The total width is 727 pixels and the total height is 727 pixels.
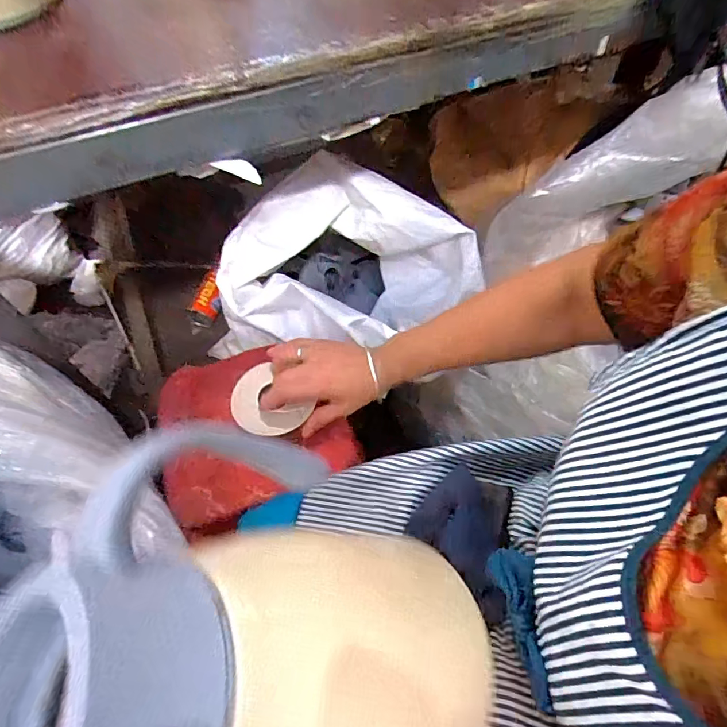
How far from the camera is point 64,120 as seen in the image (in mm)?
339

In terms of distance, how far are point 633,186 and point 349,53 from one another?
1.502ft

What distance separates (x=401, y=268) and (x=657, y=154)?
14.62 inches

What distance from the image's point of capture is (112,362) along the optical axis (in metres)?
0.997

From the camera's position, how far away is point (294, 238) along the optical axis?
0.606 metres

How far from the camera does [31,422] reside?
1.181ft

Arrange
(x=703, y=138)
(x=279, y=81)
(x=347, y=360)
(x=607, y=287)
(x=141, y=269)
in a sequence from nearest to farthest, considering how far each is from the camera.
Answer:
1. (x=607, y=287)
2. (x=279, y=81)
3. (x=347, y=360)
4. (x=703, y=138)
5. (x=141, y=269)

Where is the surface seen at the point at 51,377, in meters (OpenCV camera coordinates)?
(-0.310, 0.014, 0.448)

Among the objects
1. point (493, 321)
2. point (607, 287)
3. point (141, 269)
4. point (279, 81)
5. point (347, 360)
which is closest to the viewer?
point (607, 287)

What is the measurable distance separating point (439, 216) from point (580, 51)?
23.4 centimetres

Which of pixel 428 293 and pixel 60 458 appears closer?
pixel 60 458

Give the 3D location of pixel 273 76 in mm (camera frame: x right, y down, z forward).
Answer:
(-75, -239, 374)

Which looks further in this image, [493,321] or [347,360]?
[347,360]

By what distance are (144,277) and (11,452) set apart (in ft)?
2.722

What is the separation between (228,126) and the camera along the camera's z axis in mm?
384

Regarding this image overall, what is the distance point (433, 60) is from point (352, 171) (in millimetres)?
223

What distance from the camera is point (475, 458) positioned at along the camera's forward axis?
0.449m

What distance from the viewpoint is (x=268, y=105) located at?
1.260 ft

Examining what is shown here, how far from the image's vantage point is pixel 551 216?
677 mm

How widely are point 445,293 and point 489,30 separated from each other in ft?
1.134

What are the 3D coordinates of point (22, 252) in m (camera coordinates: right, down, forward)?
(-0.835, -0.272, 1.103)

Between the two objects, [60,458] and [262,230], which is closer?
[60,458]

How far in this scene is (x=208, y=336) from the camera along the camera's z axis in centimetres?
110.7
